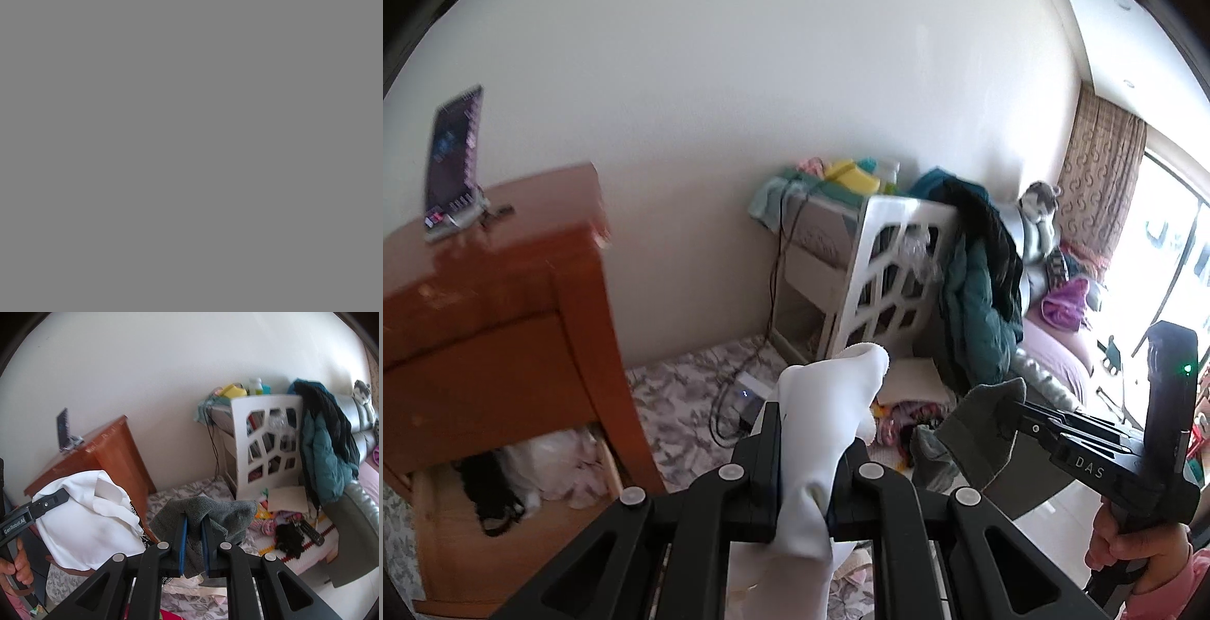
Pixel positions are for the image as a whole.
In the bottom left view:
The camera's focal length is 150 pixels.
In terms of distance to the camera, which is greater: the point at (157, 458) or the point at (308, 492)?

The point at (157, 458)

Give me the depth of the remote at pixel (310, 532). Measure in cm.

Approx. 42.6 cm

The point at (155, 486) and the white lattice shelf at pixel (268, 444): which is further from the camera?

The point at (155, 486)

